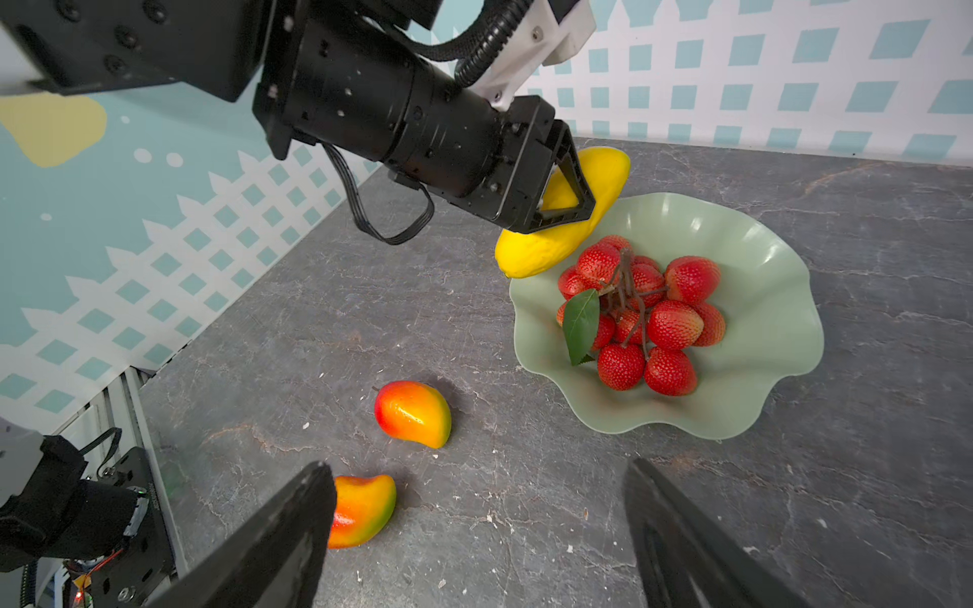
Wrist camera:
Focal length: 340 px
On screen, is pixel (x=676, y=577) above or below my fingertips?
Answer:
Pixel (x=676, y=577) appears below the fingertips in the 2D image.
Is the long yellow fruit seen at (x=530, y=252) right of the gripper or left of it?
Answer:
Going by the photo, right.
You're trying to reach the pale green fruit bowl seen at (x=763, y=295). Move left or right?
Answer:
Confirmed: right.
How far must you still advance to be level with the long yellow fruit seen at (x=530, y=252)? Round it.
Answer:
It's 19 cm.
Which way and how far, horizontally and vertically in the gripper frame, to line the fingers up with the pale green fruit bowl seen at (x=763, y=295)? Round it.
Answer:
Move the gripper 23 cm to the right and 3 cm down.
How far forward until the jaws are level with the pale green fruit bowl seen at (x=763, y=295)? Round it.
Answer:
18 cm ahead.
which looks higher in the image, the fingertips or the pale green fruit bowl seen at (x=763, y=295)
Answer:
In the image, the pale green fruit bowl seen at (x=763, y=295) appears higher than the fingertips.
